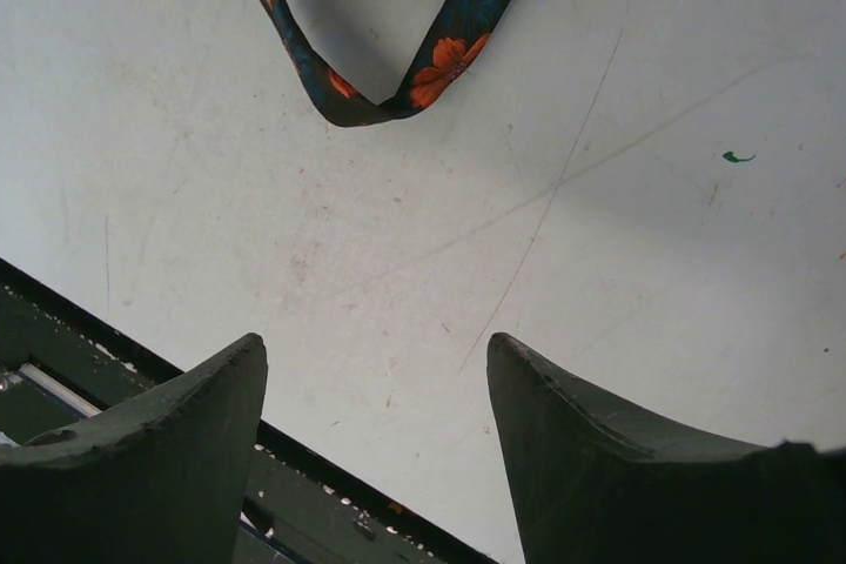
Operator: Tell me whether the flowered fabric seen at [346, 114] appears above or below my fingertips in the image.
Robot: The flowered fabric seen at [346, 114] appears above the fingertips in the image.
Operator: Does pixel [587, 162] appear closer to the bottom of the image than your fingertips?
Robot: No.
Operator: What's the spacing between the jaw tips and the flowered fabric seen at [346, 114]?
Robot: 15.3 cm away.
